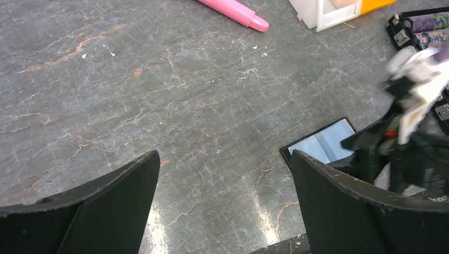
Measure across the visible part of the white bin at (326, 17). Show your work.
Physical span: about 13.2 cm
Edge pixels: (297, 15), (358, 15)
Span in the image = 358 - 297 = 61 px
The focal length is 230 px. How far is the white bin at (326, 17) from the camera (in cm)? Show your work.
Depth = focal length * physical span / span in the image = 230 * 13.2 / 61 = 49.8 cm
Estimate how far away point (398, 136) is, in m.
0.22
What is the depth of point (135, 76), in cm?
40.1
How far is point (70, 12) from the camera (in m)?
0.42
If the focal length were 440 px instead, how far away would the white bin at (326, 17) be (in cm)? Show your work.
Depth = focal length * physical span / span in the image = 440 * 13.2 / 61 = 95.2 cm
